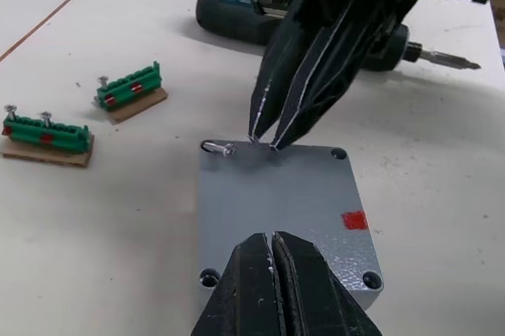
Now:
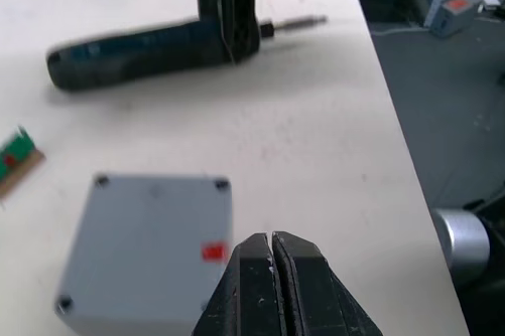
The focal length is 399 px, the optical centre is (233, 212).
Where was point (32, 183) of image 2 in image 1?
[149, 118]
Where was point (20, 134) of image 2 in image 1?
[153, 68]
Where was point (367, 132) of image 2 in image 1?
[494, 174]
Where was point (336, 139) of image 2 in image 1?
[461, 171]
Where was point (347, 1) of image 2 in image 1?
[490, 47]
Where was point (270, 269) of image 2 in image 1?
on the gripper
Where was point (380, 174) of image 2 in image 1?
[503, 219]
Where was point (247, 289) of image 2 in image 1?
on the gripper
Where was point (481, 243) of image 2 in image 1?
out of view
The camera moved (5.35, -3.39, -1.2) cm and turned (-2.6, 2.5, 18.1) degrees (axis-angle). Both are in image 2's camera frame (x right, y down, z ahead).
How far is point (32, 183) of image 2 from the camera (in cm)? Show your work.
In image 1: (149, 118)
Lens distortion: small
With the camera's turn undone = (149, 118) rotated by (2.6, -2.5, -18.1) degrees = (101, 132)
Parallax in x = 101 - 32 = 69 px
Pixels from centre = 101 - 233 = -132 px
Depth = (focal length * move right - pixels from centre * move ahead) / parallax = (399 * 5.35 - (-132) * (-1.2)) / 69 = (2134.65 - 158.4) / 69 = 1976.25 / 69 = 28.6 cm
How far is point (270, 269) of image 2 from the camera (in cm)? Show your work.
In image 1: it moves with the camera, so can't triangulate
Depth ~ 7.3 cm
